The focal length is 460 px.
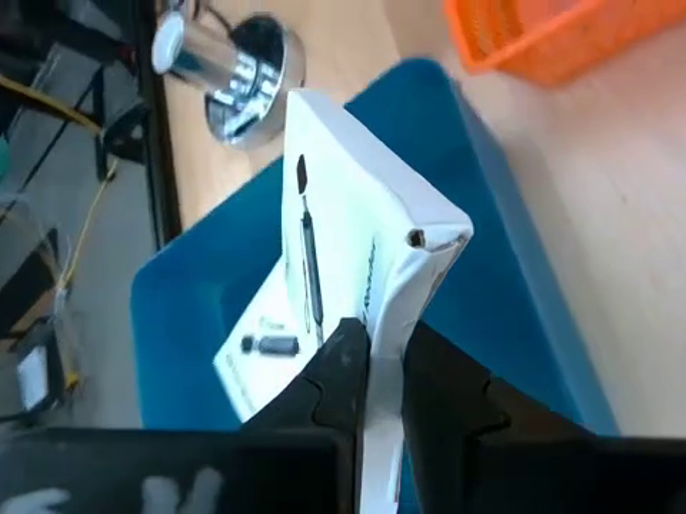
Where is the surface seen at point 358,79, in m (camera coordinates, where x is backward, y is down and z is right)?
(-0.293, -0.112, 0.009)

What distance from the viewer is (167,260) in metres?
0.301

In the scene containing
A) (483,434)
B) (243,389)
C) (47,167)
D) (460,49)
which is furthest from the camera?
(47,167)

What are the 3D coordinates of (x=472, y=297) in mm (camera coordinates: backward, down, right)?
(-228, 20, 63)

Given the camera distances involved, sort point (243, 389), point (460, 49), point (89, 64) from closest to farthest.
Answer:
point (460, 49), point (243, 389), point (89, 64)

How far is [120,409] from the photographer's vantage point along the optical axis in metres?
2.141

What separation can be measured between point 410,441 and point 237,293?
0.272 metres

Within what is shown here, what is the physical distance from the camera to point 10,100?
2.162 m

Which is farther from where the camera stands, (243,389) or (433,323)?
(243,389)

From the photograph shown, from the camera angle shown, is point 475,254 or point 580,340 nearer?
point 580,340

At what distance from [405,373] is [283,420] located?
3.3 cm

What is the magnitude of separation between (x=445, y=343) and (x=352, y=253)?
3.0cm

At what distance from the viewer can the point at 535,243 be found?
0.196m

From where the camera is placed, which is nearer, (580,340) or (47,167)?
(580,340)

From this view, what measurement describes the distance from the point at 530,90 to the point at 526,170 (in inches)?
1.53

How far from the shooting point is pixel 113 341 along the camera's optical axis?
2.254m

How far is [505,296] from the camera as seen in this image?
218mm

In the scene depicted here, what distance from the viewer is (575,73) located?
0.688 ft

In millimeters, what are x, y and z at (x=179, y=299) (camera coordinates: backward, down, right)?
(-329, 30, -118)

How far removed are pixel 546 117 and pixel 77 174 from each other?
314.9 centimetres

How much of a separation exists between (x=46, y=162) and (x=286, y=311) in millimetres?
3656

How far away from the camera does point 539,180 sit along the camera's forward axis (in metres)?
0.214

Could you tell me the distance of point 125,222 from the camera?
2307mm
